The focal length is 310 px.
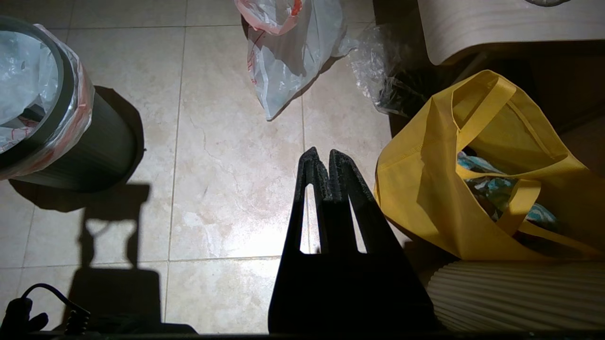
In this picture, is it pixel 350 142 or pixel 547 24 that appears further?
pixel 350 142

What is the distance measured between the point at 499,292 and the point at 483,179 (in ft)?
0.620

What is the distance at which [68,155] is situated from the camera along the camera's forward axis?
512 millimetres

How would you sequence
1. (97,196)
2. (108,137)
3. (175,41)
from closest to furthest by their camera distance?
1. (108,137)
2. (97,196)
3. (175,41)

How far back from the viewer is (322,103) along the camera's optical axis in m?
0.761

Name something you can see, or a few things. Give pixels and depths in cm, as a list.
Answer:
- pink hem [271,27]: 60.8 cm
- big yellow bag [435,188]: 51.6 cm

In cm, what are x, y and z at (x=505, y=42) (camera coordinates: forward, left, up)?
(34.4, -23.1, 14.6)

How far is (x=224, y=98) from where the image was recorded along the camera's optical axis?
0.760 m

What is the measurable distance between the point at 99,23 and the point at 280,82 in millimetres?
547

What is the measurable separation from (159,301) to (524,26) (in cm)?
76.5

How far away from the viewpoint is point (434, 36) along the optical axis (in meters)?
0.399

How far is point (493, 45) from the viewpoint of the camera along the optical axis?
0.348 meters

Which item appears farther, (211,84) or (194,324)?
(211,84)

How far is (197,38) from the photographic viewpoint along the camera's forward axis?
2.660ft

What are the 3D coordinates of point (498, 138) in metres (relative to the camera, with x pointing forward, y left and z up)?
(0.447, -0.289, 0.047)

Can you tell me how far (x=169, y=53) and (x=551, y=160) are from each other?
33.08 inches

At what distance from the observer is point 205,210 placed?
2.251ft

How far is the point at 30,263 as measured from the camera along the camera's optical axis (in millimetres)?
645
